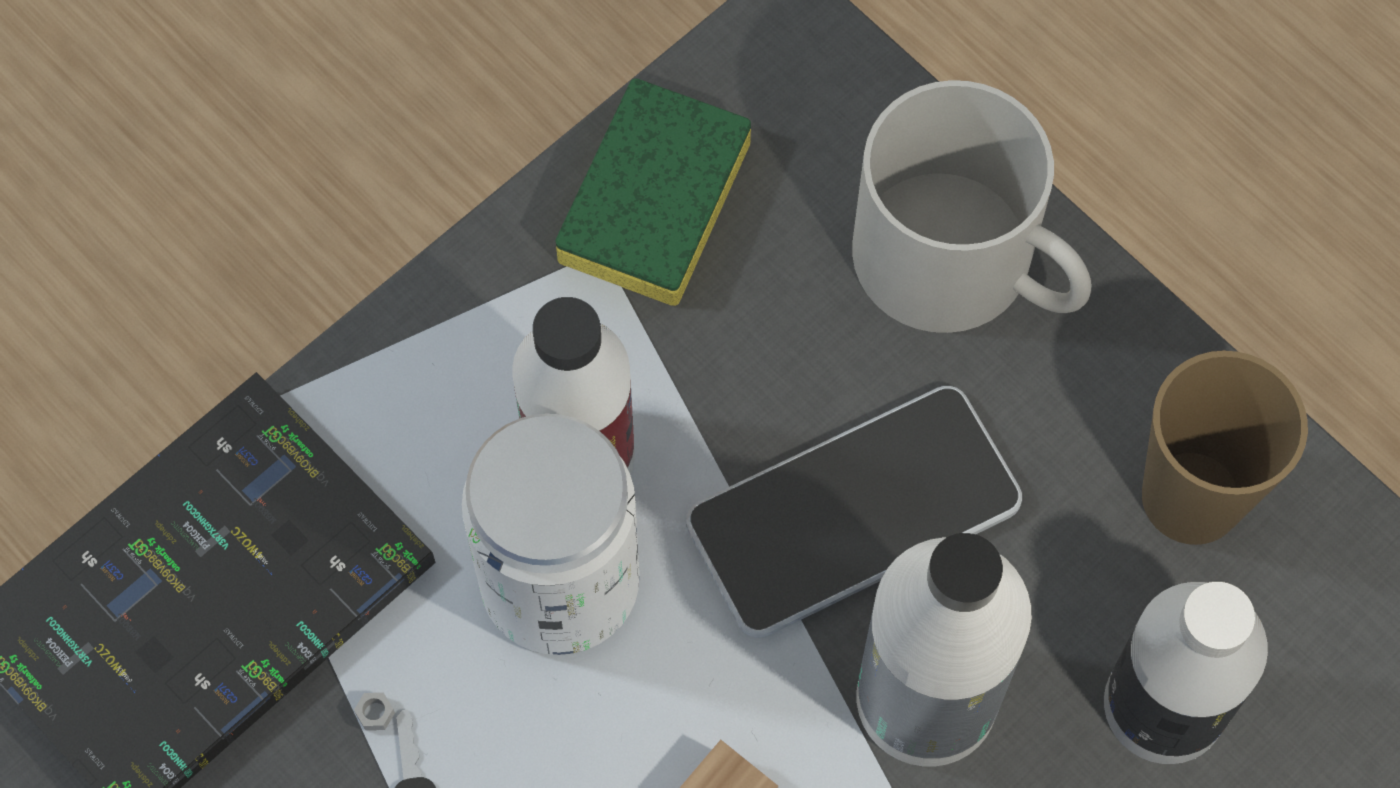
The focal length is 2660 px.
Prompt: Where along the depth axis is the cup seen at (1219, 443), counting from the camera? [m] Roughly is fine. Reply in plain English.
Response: The cup seen at (1219, 443) appears at a camera distance of 1.3 meters.

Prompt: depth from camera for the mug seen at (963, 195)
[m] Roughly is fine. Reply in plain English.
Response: The mug seen at (963, 195) has a depth from the camera of 1.4 meters.

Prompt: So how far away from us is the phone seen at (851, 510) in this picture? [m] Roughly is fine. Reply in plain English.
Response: Relative to the camera, the phone seen at (851, 510) sits at a depth of 1.3 meters.

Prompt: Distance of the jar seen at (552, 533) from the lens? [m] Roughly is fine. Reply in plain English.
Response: In this image, the depth of the jar seen at (552, 533) is roughly 1.2 meters.

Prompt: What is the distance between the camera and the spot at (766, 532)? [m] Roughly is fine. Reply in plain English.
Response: From the viewpoint of this photo, the spot at (766, 532) is 1.3 meters away.

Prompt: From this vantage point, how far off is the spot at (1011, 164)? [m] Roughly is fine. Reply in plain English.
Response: From the lens, the spot at (1011, 164) is about 1.3 meters away.

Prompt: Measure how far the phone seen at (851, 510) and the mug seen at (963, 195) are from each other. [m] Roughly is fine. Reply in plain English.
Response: distance from the phone seen at (851, 510) to the mug seen at (963, 195) is roughly 0.2 meters

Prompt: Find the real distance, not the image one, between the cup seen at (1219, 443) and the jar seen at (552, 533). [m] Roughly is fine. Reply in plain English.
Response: Measured in 3D, the distance from the cup seen at (1219, 443) to the jar seen at (552, 533) is 0.3 meters.

